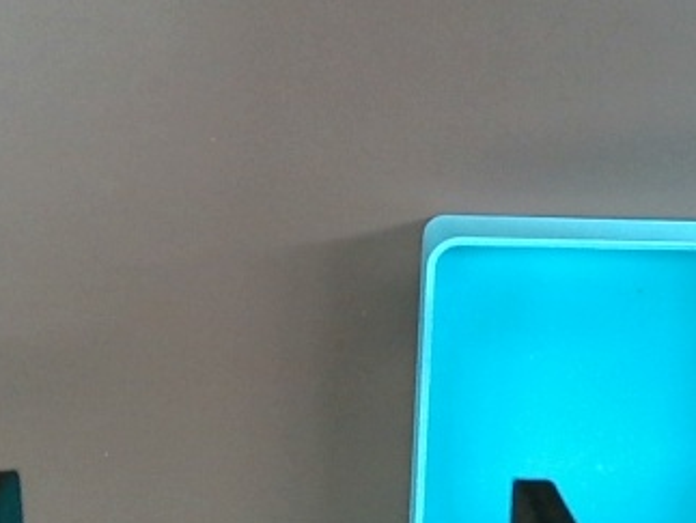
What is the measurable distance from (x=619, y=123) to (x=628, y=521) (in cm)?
24.5

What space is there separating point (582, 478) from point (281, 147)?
0.271 m

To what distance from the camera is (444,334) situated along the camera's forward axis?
0.496m

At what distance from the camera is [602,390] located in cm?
50.8

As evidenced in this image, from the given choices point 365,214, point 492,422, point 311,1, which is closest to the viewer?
point 311,1

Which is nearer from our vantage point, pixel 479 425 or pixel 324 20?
pixel 324 20

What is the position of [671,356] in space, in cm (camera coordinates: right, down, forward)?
(19.1, 5.5, 50.3)

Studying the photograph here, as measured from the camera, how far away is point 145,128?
46.5 centimetres

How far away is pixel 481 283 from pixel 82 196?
235 millimetres

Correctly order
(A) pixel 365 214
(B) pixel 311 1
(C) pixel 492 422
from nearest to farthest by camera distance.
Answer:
(B) pixel 311 1
(A) pixel 365 214
(C) pixel 492 422

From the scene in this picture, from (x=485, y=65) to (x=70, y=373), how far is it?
30.3cm

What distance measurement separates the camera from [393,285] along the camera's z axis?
490 mm

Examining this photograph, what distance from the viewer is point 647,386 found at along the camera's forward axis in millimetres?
508

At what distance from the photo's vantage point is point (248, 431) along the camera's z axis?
51.1cm

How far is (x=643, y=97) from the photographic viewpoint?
46.7 cm

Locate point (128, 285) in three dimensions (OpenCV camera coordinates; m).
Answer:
(-0.129, 0.013, 0.487)

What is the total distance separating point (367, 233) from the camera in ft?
1.583

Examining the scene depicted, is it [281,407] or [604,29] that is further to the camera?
[281,407]

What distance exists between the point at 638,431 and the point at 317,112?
10.68 inches

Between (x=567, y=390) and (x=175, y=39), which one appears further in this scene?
(x=567, y=390)

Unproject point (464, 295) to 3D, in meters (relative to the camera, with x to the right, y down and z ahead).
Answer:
(0.067, 0.019, 0.491)

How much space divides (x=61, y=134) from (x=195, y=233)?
0.094m

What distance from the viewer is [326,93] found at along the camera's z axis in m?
0.463
